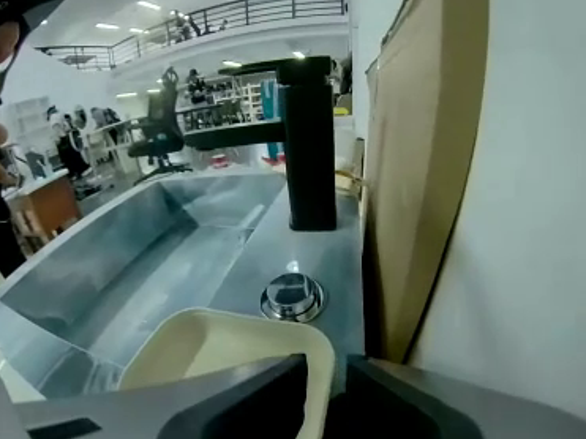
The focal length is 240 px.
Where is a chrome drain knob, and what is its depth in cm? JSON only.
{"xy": [289, 294], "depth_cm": 17.4}
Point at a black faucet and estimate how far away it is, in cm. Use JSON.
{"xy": [308, 142], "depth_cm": 22.0}
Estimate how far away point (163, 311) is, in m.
0.322
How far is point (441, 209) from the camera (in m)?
0.095
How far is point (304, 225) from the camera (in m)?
0.267
